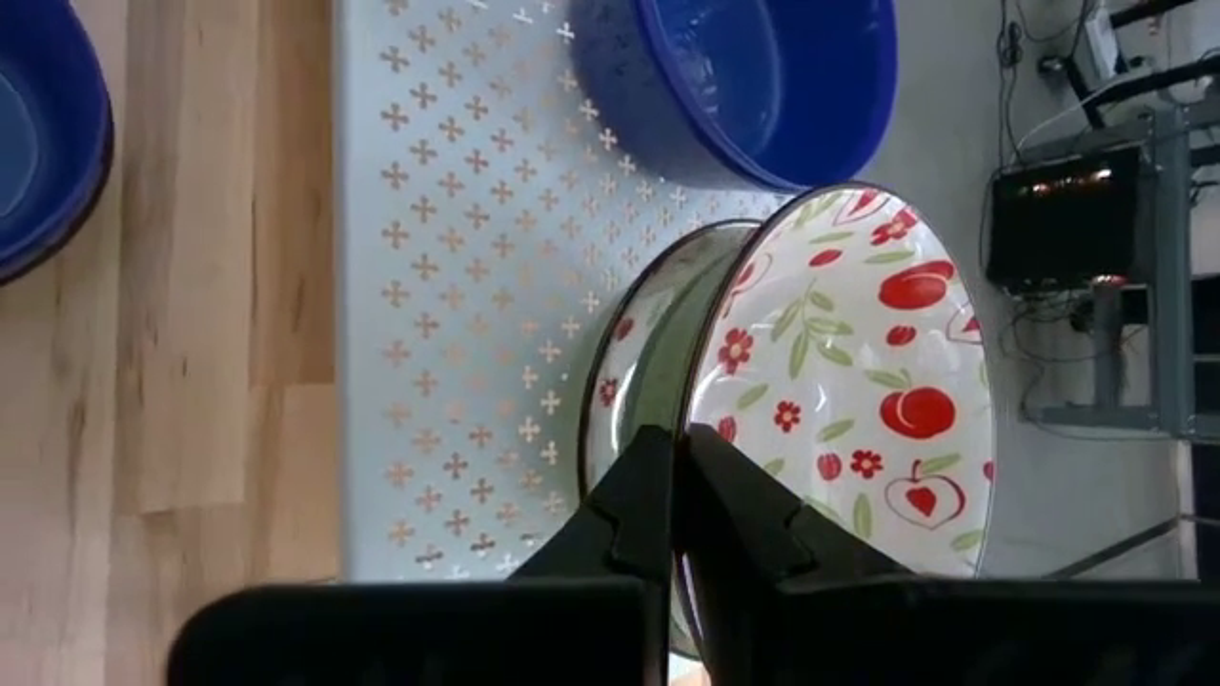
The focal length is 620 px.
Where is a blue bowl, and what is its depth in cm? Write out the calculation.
Position in the image: (738, 86)
Edge pixels: (589, 96), (893, 96)
Apparent size = 893 - 589 = 304 px
Actual size: about 10.9 cm
Depth = focal length * actual size / apparent size = 620 * 10.9 / 304 = 22.2 cm
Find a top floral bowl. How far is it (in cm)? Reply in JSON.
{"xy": [835, 374], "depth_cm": 17.8}
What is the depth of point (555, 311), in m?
0.196
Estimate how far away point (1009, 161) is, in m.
2.755
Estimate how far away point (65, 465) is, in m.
0.226
